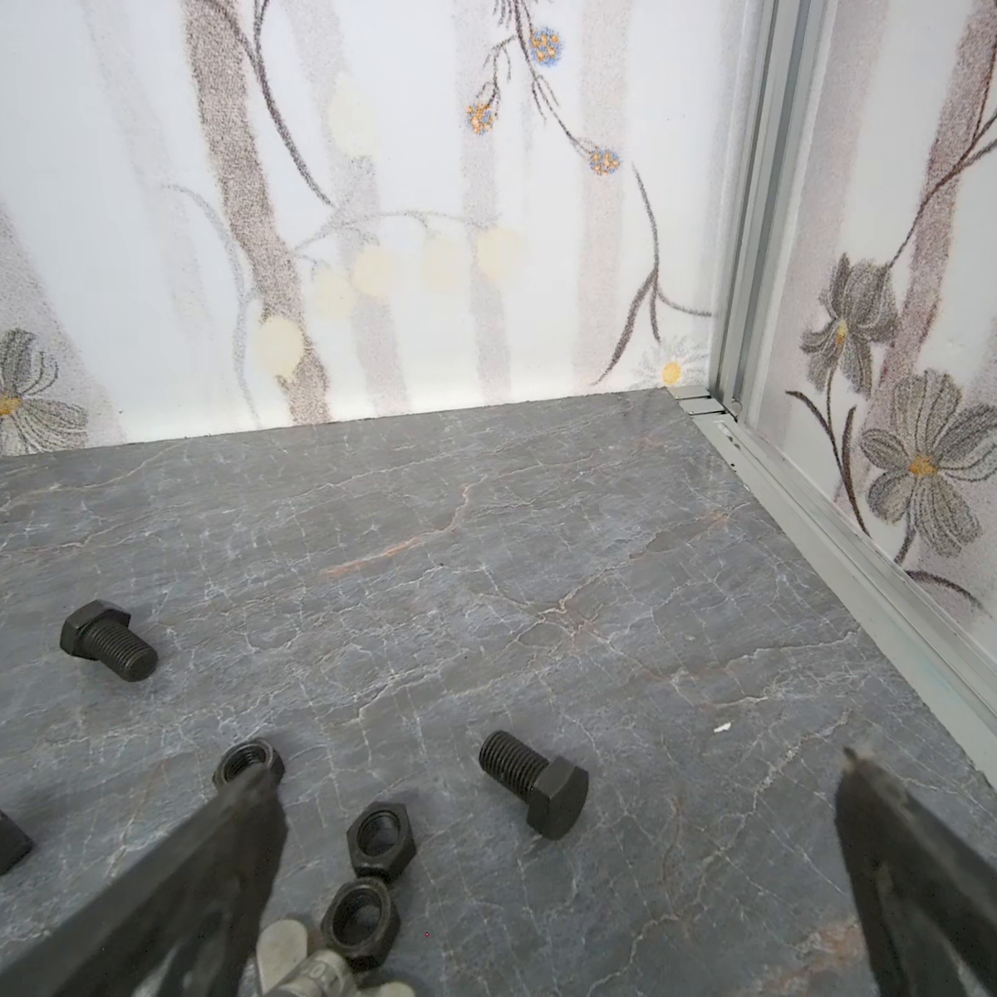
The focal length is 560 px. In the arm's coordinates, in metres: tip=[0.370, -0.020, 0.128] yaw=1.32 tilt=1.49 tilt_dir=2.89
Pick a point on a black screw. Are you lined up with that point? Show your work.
Black screw: pixel (532, 781)
Spot straight below the gripper: below the picture
Offset right in the picture ≈ -0.010 m
Offset up in the picture ≈ 0.067 m
Picture right, in the arm's axes = (cos(yaw), sin(yaw)) = (cos(1.32), sin(1.32)) = (0.248, 0.969)
Picture up, in the arm's axes = (-sin(yaw), cos(yaw)) = (-0.969, 0.248)
Move = offset right × picture right + offset up × picture up = -0.010 × (0.248, 0.969) + 0.067 × (-0.969, 0.248) = (-0.067, 0.007) m
Goal = tip + move = (0.370, -0.020) + (-0.067, 0.007) = (0.303, -0.013) m
Distance to move = √((-0.067)² + 0.007²) = 0.067 m
Lined up (within 0.02 m)? 0.067 ≥ 0.02, so no
